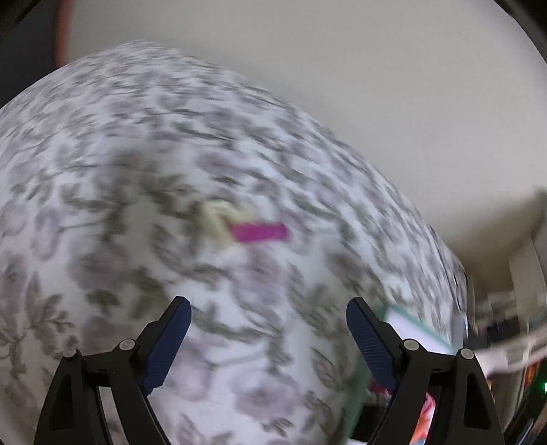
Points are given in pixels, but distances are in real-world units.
Any idea how far pixel (314, 333) is from pixel (223, 171)? Roughly is fine. Write numbers in words.
Twenty-three centimetres
Identify the one closer to the camera: pixel (185, 99) or pixel (87, 186).
Pixel (87, 186)
Which of the two, pixel (267, 63) or pixel (314, 333), is further from the camera?
Pixel (267, 63)
Find which of pixel (223, 171) and pixel (278, 375) lies farther from the camera.
Pixel (223, 171)
How far from the camera would you say pixel (101, 166) is? Roughly is fine. Write numbers in words.
Twenty-one centimetres
